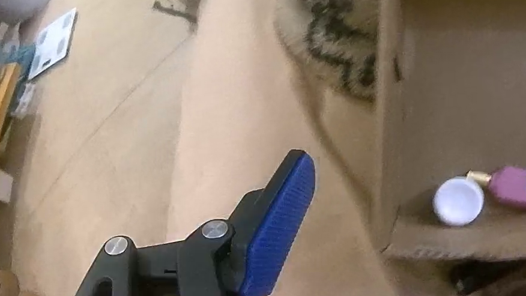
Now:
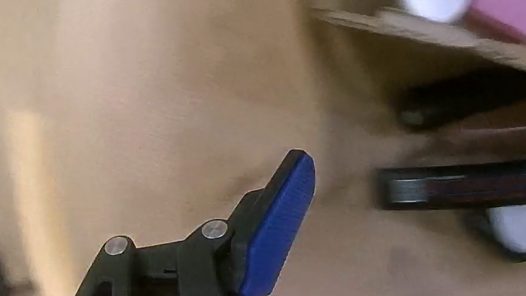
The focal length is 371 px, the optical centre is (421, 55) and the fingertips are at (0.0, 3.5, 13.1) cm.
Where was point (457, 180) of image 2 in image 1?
out of view
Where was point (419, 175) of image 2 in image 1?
out of view
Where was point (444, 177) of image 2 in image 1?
out of view
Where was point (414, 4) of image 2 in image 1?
[446, 216]
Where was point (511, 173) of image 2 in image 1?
out of view
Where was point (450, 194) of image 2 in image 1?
out of view
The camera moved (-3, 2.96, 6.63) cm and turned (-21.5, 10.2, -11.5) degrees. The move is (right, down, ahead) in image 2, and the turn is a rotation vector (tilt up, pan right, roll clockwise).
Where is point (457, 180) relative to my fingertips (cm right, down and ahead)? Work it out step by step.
In image 1: out of view, so can't triangulate
Depth ≈ 15.5 cm
Right of the camera ≈ 1.5 cm
Down from the camera ≈ 5.5 cm
Offset = (right, down, depth) − fingertips = (1.5, 5.5, 15.5) − (0.0, 3.5, 13.1) = (1.5, 2.0, 2.4) cm
Between the fingers? no
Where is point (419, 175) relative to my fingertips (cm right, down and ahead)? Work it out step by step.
In image 1: out of view, so can't triangulate
Depth ≈ 15.9 cm
Right of the camera ≈ -0.1 cm
Down from the camera ≈ 5.3 cm
Offset = (right, down, depth) − fingertips = (-0.1, 5.3, 15.9) − (0.0, 3.5, 13.1) = (-0.1, 1.8, 2.8) cm
Between the fingers? no
